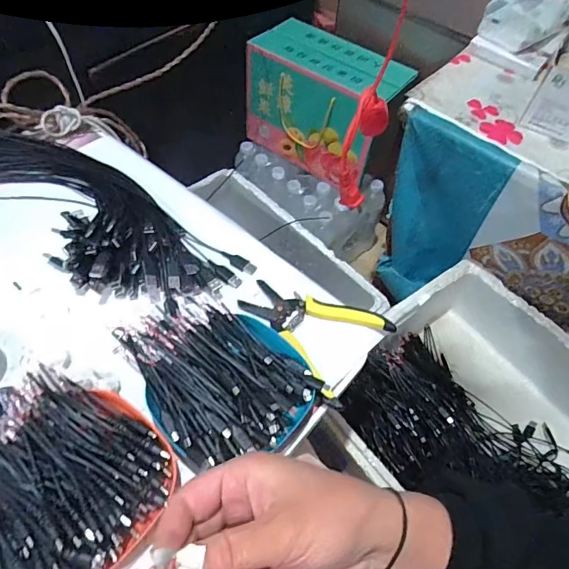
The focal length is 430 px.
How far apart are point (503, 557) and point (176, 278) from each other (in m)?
0.578

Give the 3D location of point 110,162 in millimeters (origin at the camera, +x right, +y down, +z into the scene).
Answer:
(-238, -167, 593)

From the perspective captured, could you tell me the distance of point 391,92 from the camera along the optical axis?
829mm

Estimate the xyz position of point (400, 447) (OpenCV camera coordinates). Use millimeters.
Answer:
(176, 246, 657)

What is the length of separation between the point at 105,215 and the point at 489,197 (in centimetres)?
56.7

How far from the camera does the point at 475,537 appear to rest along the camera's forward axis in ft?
2.001

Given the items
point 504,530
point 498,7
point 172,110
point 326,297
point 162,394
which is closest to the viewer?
point 162,394

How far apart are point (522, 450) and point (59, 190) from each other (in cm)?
82.9

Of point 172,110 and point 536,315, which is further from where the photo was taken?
point 172,110

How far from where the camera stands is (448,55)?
812 mm

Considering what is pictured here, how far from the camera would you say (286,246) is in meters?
0.977

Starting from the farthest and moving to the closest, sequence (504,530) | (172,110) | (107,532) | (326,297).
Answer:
(172,110) → (504,530) → (326,297) → (107,532)

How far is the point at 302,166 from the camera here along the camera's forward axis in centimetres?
102.6

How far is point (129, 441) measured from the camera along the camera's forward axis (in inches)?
14.56

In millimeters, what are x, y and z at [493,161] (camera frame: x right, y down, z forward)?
(305, -179, 634)

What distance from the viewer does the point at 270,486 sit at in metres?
0.241

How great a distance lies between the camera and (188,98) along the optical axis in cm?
101.1

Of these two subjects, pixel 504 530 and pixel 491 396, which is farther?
pixel 491 396

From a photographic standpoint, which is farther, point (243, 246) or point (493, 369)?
point (493, 369)

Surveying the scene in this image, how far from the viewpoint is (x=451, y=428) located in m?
0.674

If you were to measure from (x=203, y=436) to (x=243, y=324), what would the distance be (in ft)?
0.379

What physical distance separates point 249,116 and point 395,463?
808 millimetres

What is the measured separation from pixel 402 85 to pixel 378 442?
2.124 ft
